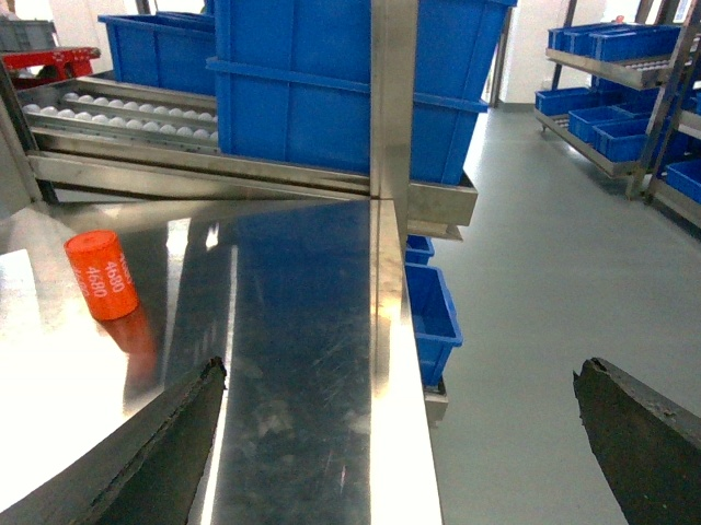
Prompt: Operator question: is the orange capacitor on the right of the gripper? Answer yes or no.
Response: No

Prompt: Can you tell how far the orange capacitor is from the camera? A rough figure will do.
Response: About 17 in

